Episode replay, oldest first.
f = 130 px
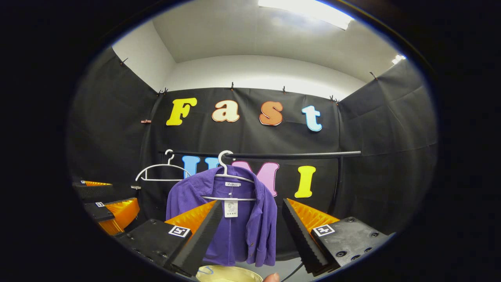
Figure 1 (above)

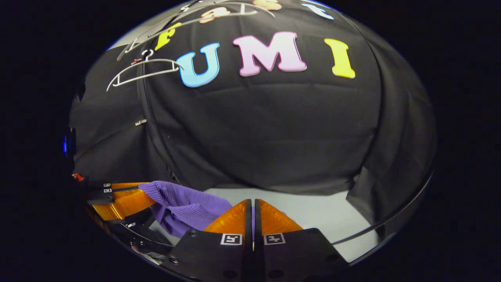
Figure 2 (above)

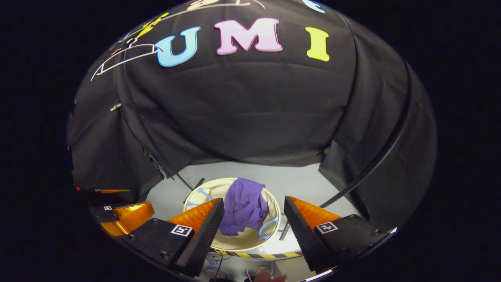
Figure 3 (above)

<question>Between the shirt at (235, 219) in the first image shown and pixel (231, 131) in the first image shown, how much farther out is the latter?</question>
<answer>58.7 cm</answer>
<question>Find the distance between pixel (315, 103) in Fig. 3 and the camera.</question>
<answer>70.7 cm</answer>
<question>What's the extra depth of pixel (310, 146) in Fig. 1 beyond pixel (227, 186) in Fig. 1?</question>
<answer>54.8 cm</answer>
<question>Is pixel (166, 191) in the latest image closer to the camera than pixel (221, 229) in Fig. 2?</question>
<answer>no</answer>
